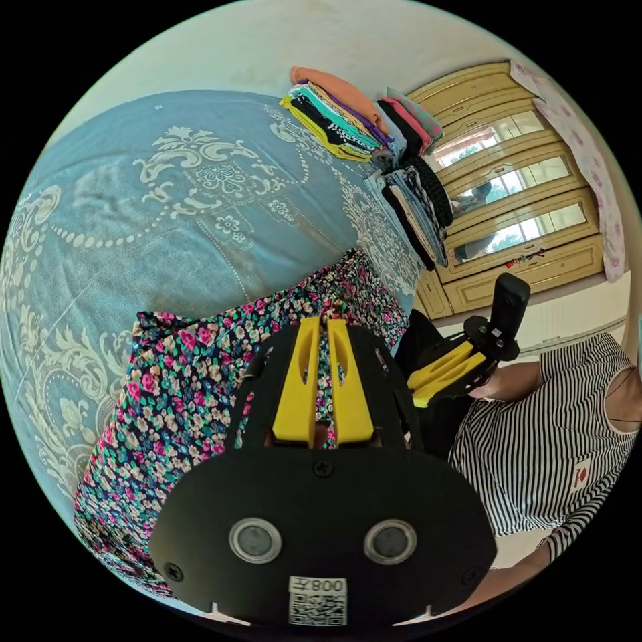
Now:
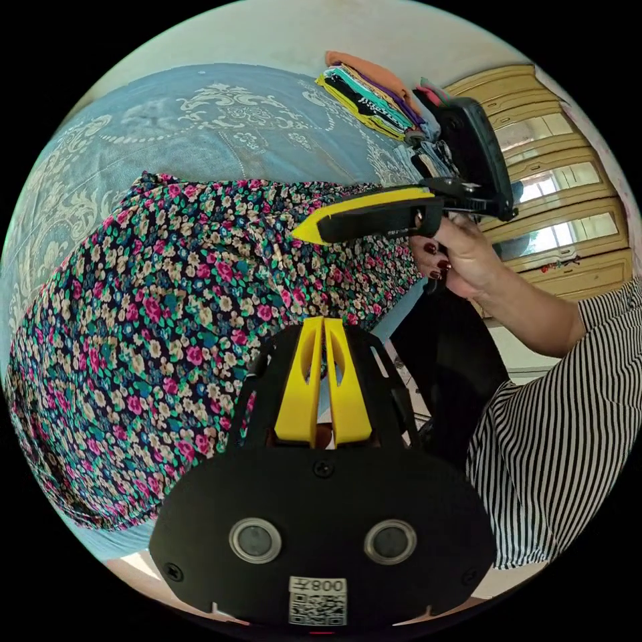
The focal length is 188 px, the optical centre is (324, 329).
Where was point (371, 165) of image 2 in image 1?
[347, 216]
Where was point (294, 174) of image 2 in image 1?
[286, 267]
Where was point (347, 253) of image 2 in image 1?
hidden
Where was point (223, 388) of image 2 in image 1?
hidden
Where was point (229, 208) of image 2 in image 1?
[244, 339]
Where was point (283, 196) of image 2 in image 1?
[286, 308]
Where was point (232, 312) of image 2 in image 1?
hidden
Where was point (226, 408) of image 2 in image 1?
hidden
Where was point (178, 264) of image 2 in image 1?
[225, 410]
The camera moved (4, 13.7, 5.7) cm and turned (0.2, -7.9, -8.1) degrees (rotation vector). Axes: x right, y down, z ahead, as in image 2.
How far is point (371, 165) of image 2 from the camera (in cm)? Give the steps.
Same point in image 1: (347, 216)
Lens distortion: too large to triangulate
Estimated depth ≈ 35.0 cm
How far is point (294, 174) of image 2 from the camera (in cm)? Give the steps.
Same point in image 1: (286, 267)
Lens distortion: too large to triangulate
Estimated depth ≈ 22.9 cm
